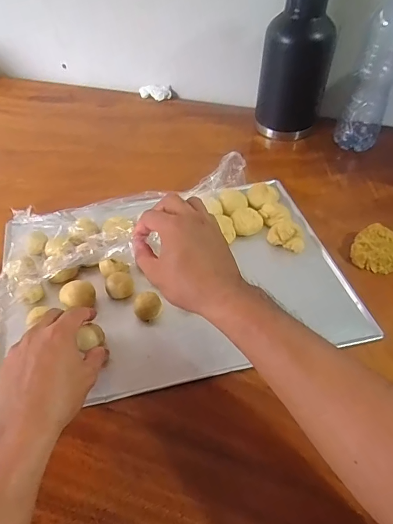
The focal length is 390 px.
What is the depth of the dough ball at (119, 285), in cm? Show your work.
Opposite edges: (105, 285), (134, 285)
True span ≈ 3.9 cm
Apparent span = 134 − 105 = 29 px
Depth = focal length × true span ÷ apparent span = 390 × 3.9 ÷ 29 = 52.4 cm
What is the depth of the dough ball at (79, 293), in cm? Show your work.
Opposite edges: (58, 293), (95, 293)
True span ≈ 4.8 cm
Apparent span = 95 − 58 = 37 px
Depth = focal length × true span ÷ apparent span = 390 × 4.8 ÷ 37 = 50.6 cm
